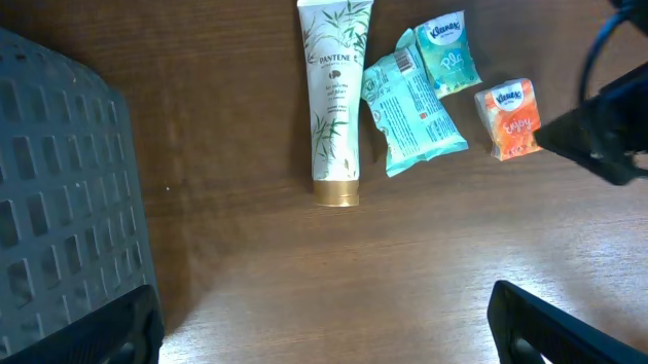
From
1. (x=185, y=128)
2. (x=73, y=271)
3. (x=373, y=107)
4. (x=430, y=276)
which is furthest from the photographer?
(x=430, y=276)

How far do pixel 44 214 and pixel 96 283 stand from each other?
78 millimetres

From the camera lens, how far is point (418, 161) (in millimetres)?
373

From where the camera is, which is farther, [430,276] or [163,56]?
[430,276]

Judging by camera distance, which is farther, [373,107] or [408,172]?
[408,172]

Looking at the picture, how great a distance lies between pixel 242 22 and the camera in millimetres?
352

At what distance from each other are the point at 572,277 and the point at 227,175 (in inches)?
16.74

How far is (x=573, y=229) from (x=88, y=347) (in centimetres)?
46.5

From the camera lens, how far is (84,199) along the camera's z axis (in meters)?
0.262

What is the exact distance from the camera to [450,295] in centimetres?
39.7

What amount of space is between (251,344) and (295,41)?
1.167 ft

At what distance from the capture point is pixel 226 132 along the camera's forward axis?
1.211 ft

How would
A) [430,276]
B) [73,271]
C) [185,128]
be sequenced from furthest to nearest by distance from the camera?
[430,276] > [185,128] > [73,271]

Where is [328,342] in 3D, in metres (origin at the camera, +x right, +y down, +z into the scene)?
(0.006, 0.197, 0.406)

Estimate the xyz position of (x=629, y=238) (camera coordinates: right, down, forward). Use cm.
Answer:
(36.0, 6.6, 38.6)

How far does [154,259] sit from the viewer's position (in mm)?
391

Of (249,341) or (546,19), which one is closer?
(546,19)

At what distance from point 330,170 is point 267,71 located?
5.21 inches

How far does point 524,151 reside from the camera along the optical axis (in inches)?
13.51

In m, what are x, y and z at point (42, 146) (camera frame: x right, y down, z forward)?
(-0.188, -0.024, 0.222)

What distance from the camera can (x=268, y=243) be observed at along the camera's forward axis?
1.272 feet

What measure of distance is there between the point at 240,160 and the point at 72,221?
6.55 inches

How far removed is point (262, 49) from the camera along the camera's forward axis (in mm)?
356
